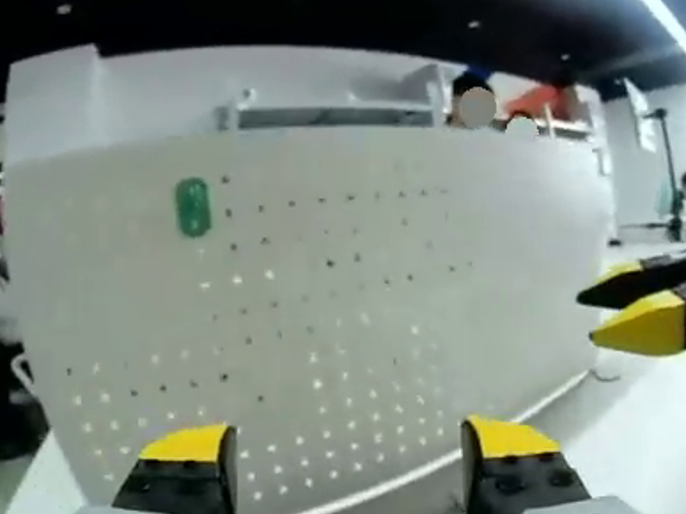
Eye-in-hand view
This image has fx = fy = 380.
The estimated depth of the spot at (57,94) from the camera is 1.92 m.
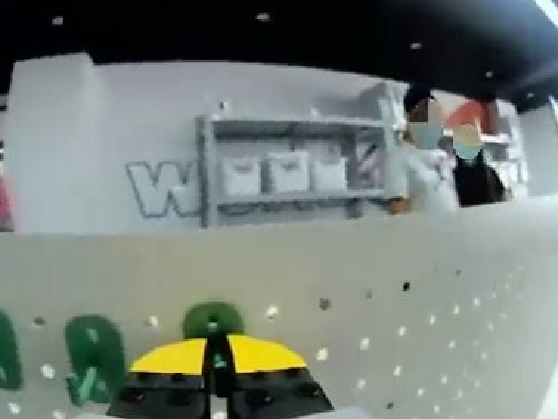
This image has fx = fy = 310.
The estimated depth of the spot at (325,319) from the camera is 0.14 m.
